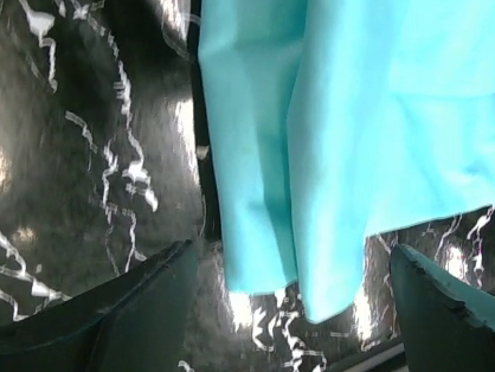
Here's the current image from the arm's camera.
the turquoise cloth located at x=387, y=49 side relative to gripper (left/right): Right.
the turquoise cloth approach depth from the gripper tips: 4 inches.
